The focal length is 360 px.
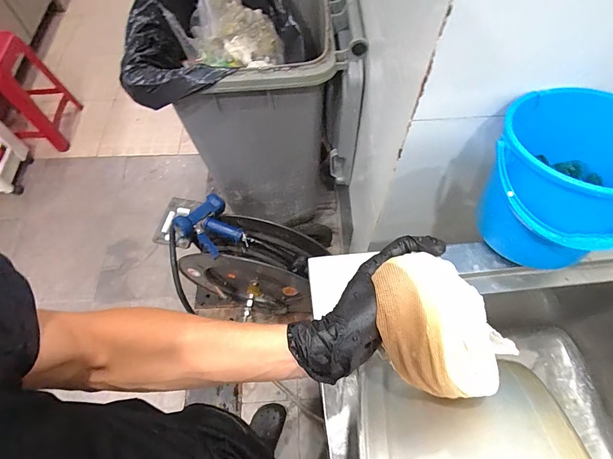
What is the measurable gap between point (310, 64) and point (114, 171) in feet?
4.20

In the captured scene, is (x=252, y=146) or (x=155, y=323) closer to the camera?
(x=155, y=323)

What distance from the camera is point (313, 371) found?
308 millimetres

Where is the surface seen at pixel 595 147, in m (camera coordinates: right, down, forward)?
(0.372, -0.106, 0.463)

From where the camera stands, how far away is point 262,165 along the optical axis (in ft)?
3.56

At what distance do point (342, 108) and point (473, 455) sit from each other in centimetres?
78.5

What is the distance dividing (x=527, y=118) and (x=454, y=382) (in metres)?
0.37

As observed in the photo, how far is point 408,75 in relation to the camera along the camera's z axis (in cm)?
78.4

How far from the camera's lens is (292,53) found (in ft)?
3.25

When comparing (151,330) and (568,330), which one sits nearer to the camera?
(151,330)

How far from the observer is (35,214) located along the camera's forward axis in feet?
5.38

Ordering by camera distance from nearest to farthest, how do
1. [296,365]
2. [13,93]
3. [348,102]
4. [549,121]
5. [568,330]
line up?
[296,365] → [549,121] → [568,330] → [348,102] → [13,93]

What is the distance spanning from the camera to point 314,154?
42.09 inches

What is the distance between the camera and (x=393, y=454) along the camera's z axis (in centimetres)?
30.0

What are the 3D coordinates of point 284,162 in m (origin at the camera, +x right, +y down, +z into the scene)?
(-0.067, -0.202, 1.082)

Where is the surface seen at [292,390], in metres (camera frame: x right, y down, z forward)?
(-0.048, 0.551, 1.229)

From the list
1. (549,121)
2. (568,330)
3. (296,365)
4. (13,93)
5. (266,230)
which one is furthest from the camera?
(13,93)

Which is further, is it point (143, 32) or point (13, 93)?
point (13, 93)

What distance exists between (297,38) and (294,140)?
0.26 m

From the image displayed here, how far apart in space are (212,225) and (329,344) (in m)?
0.71

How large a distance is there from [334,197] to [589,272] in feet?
3.50

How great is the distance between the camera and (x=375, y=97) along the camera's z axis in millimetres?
842

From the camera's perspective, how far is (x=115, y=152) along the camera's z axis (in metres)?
1.80
